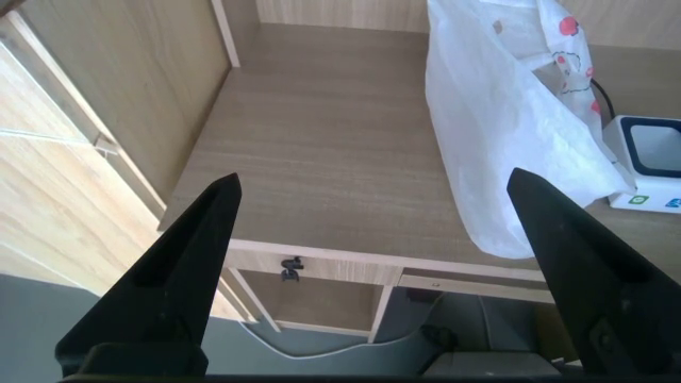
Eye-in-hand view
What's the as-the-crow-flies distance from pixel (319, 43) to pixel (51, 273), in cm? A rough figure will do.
I get 91 cm.
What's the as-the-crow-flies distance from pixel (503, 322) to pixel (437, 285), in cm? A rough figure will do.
I get 66 cm.
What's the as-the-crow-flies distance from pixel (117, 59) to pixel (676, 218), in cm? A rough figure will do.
I get 68 cm.
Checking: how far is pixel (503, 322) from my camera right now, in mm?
Its depth is about 1032 mm.
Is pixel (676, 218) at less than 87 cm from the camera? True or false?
true
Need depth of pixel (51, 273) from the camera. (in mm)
Its depth is about 927 mm.
